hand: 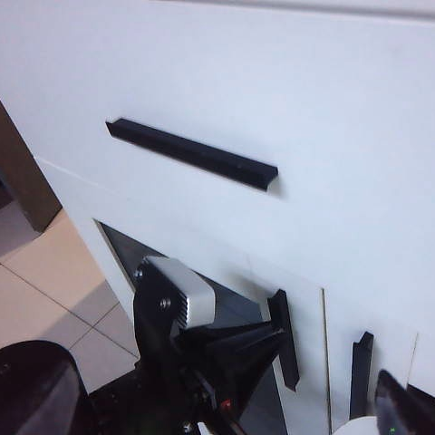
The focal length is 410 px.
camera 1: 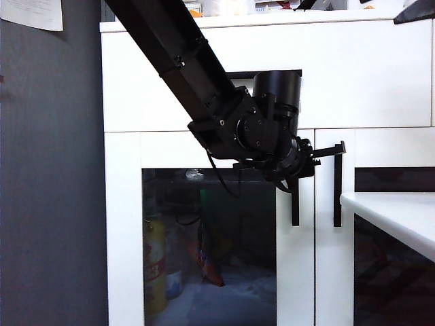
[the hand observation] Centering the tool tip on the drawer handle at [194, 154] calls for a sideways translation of 3.9 centimetres to the left.
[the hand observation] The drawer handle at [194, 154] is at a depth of 26.8 centimetres.
